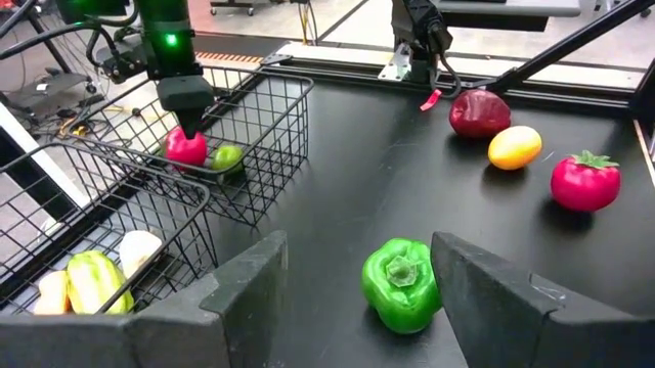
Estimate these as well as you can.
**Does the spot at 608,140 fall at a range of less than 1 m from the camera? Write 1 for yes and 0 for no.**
1

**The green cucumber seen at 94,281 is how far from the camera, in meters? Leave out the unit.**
0.35

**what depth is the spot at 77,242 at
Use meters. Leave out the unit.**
0.46

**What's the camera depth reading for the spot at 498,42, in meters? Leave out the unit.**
2.75

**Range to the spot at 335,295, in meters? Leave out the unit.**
0.37

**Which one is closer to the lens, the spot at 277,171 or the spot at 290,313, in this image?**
spot at 290,313

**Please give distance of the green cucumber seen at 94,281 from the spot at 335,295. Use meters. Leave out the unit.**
0.26

